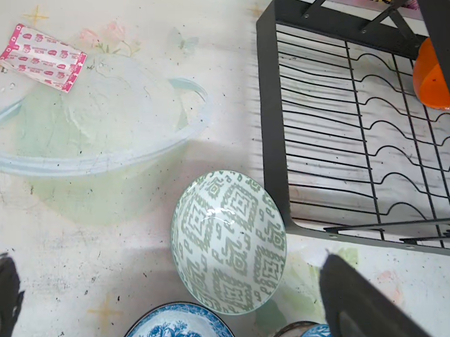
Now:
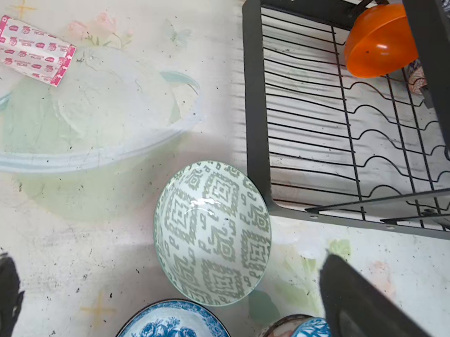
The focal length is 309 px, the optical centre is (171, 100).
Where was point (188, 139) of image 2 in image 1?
[196, 146]
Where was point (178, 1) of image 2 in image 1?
[186, 10]
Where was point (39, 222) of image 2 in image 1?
[49, 224]
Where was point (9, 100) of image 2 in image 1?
[22, 106]
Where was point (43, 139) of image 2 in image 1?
[54, 143]
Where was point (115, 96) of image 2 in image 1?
[124, 102]
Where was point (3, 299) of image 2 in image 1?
on the gripper
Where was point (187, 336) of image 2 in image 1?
out of view
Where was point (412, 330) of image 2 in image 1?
on the gripper
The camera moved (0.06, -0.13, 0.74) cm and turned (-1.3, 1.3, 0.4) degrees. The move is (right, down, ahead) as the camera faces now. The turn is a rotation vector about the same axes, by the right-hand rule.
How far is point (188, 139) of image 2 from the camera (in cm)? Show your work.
In image 1: (196, 146)
Lens distortion: small
Without the rotation = (196, 146) rotated by (1.3, -1.3, -0.4) degrees = (189, 139)
Parallax in x = 189 − 188 = 1 px, too small to triangulate
Estimated depth ≈ 37.4 cm
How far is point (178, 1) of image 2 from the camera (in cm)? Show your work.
In image 1: (186, 10)
Lens distortion: small, but non-square pixels can throw off triangulation
Estimated depth ≈ 44.8 cm
